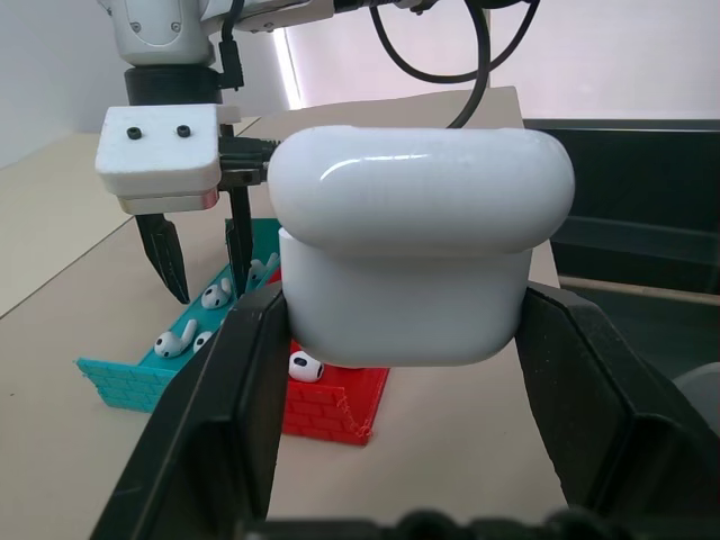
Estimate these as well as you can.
Operator: The surface at (198, 321) further away than the surface at (458, 344)?
(A) Yes
(B) No
Robot: (A) Yes
Operator: Which has the larger distance to the camera, the surface at (395, 345) or the surface at (467, 187)?
(A) the surface at (467, 187)
(B) the surface at (395, 345)
Robot: (B) the surface at (395, 345)
Operator: Depth reading at the white case at pixel (419, 252)?
(A) 74 mm
(B) 41 mm
Robot: (A) 74 mm
Operator: Which of the surface at (476, 188) and the surface at (446, 333) is the camera farther from?
(A) the surface at (446, 333)
(B) the surface at (476, 188)
Robot: (A) the surface at (446, 333)
Operator: What's the depth to the surface at (492, 228)?
(A) 18 mm
(B) 9 mm
(C) 69 mm
(D) 35 mm
Robot: (C) 69 mm
